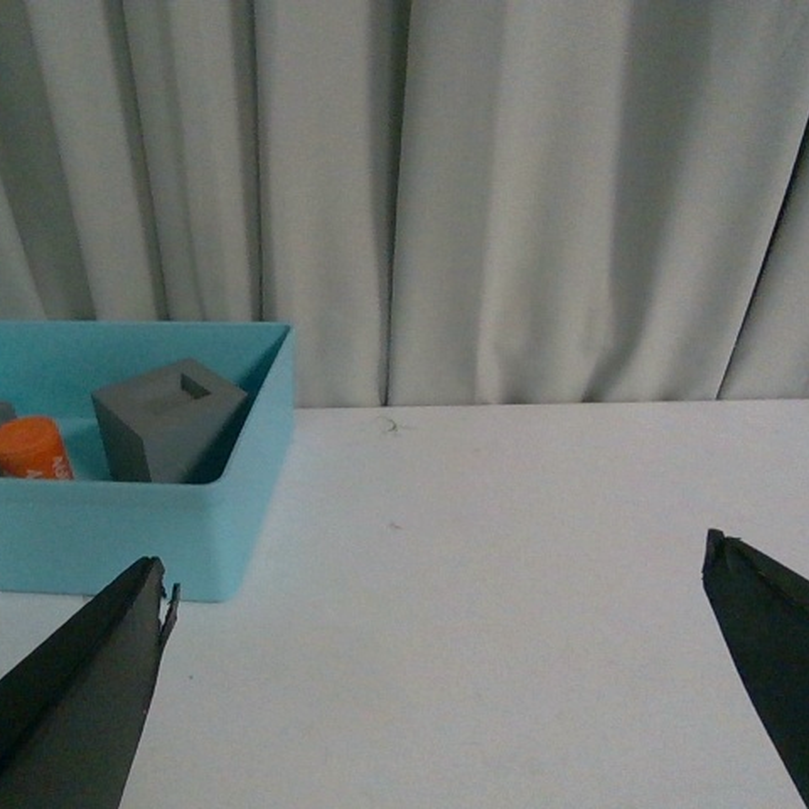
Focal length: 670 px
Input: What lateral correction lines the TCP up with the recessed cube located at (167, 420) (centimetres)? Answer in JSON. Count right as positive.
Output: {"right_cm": -14.3}
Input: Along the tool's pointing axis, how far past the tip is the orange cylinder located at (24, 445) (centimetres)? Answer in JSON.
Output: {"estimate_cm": 31.0}
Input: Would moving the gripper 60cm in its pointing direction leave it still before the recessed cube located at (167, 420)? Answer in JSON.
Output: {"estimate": false}
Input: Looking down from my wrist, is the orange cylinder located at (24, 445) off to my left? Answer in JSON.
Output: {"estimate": true}
